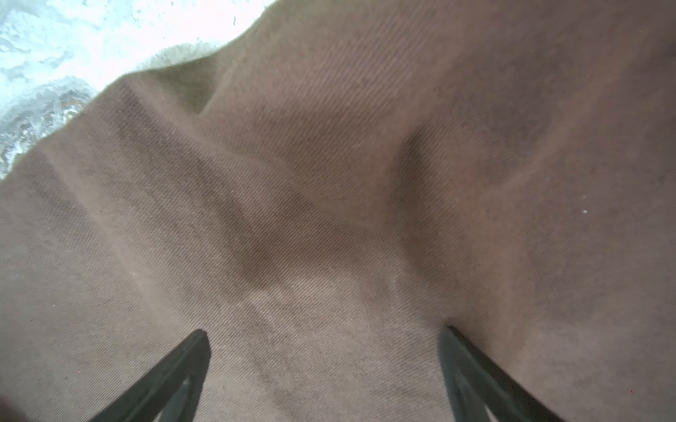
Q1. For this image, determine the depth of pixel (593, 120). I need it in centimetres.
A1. 8.6 cm

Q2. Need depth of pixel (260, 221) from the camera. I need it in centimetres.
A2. 10.8 cm

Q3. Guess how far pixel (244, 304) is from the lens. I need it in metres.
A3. 0.118 m

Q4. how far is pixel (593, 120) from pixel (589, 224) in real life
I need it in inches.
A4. 1.5 in

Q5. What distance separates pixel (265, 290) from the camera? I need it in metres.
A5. 0.116 m

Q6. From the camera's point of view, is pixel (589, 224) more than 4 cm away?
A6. yep

